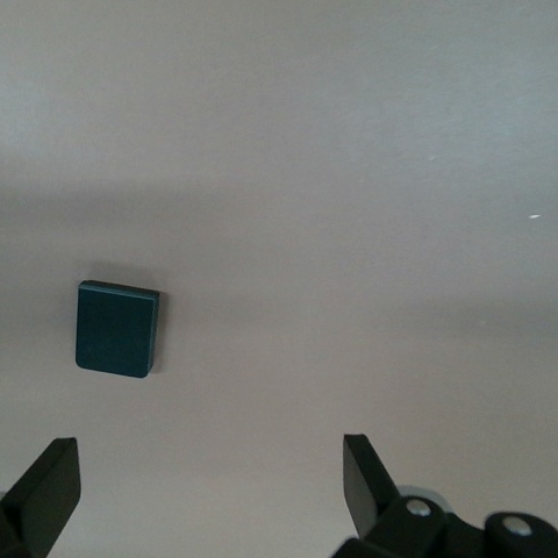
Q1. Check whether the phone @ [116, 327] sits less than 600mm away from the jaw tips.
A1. Yes

